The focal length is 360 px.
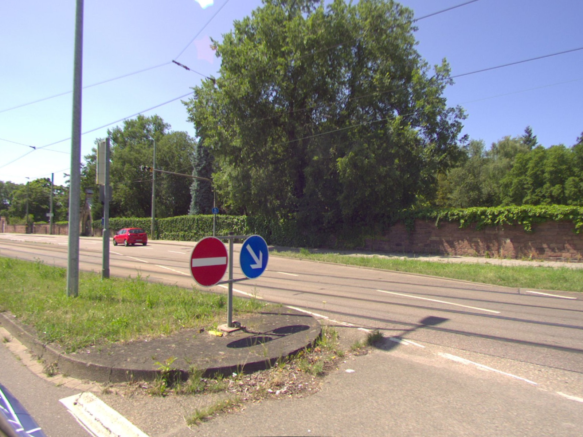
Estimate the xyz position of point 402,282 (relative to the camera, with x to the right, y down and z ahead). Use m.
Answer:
(3.31, 1.85, 10.88)

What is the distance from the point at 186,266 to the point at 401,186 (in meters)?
12.3

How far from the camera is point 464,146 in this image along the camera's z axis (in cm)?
2179

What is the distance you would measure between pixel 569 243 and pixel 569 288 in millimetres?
8553

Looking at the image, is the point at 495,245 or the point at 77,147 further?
the point at 495,245

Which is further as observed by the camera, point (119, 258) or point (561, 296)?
point (119, 258)

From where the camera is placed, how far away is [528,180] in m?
53.2

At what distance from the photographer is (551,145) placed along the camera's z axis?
54872mm

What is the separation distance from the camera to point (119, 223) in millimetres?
44911

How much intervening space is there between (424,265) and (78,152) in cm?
1202

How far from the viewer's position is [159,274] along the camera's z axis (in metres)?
12.4

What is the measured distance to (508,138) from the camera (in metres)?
63.2

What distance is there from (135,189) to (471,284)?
47.1 metres

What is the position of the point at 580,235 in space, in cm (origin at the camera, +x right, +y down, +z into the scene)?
(1238, 73, 1556)

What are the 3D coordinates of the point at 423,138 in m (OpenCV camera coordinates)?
(7.99, -4.70, 21.89)

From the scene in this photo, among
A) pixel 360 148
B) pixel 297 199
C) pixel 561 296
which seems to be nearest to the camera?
pixel 561 296

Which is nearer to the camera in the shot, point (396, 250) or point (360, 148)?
point (360, 148)

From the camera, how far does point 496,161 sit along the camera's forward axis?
6552 centimetres

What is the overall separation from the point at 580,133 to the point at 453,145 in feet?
150

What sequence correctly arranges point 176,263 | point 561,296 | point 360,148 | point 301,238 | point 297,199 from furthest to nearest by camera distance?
1. point 301,238
2. point 297,199
3. point 360,148
4. point 176,263
5. point 561,296

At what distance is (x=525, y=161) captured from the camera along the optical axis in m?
54.7

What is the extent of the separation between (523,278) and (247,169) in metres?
19.0

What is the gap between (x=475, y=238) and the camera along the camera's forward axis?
1835 cm
